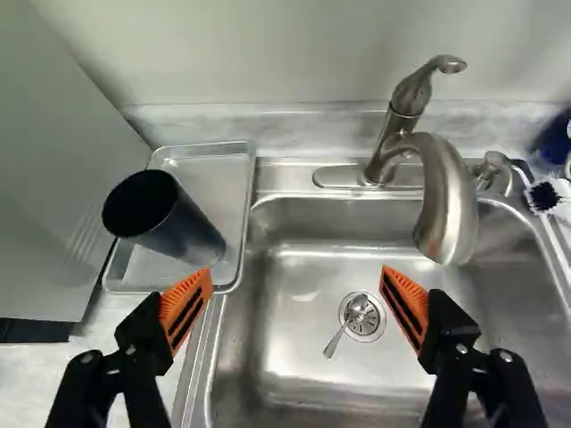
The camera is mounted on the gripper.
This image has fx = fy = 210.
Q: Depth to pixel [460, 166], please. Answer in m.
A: 0.188 m
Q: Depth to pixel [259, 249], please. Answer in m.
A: 0.508 m
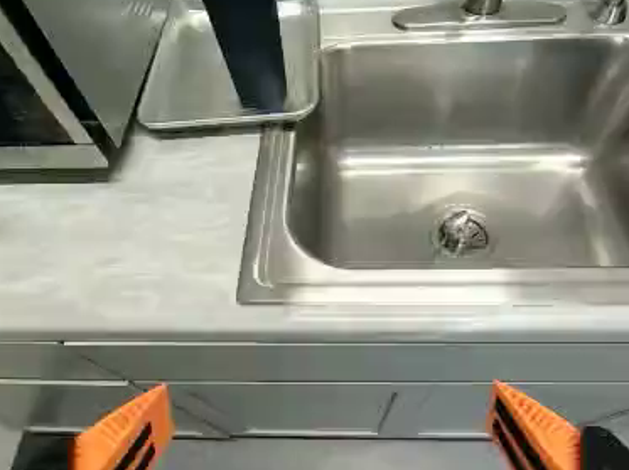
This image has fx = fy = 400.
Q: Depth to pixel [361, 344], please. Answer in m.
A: 0.409 m
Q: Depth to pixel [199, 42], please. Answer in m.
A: 0.698 m
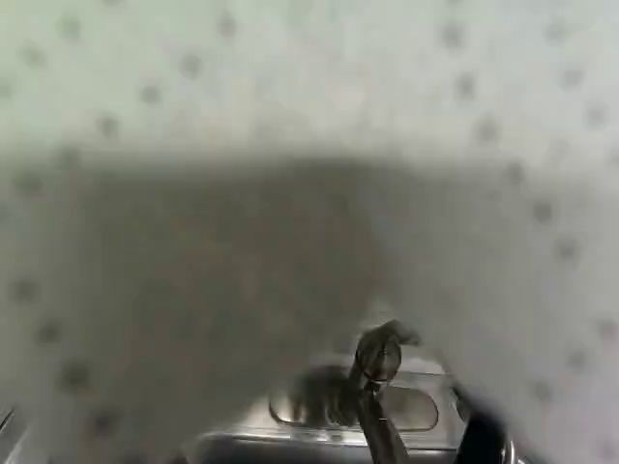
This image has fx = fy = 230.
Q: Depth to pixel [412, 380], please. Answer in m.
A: 0.390 m
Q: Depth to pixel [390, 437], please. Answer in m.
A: 0.199 m
